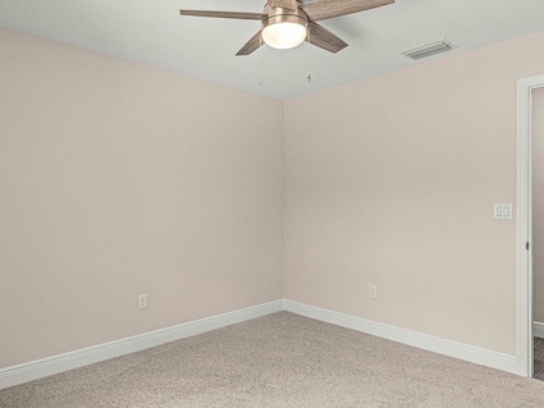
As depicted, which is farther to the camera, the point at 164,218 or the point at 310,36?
the point at 164,218

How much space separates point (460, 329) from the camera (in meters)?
3.36

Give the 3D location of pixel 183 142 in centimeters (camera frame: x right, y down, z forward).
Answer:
(-84, -58, 373)

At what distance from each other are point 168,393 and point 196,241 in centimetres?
151

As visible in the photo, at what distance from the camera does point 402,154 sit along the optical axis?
147 inches

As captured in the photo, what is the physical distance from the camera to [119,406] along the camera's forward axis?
245cm

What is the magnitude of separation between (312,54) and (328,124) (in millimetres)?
1135

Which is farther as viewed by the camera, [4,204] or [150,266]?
[150,266]

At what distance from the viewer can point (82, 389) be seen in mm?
2656

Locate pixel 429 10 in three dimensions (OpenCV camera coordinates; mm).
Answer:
(981, -1213, 2553)

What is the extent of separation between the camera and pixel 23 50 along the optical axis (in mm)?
2732

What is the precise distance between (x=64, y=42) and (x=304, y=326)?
3.31 meters

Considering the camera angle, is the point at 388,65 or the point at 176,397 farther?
the point at 388,65

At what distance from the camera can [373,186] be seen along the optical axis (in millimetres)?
3939

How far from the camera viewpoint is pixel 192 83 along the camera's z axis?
381 cm

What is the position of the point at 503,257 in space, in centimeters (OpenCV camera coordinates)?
(174, 40, 313)

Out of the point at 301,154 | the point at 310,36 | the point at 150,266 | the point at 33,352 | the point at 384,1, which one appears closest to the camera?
the point at 384,1

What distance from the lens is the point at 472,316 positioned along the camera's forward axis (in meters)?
3.29

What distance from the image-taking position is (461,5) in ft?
8.20

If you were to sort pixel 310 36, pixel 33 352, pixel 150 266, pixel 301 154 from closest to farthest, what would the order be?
1. pixel 310 36
2. pixel 33 352
3. pixel 150 266
4. pixel 301 154

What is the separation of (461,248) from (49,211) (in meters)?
3.23

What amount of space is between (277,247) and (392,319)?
4.88 ft

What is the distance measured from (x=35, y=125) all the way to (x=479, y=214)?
343 centimetres
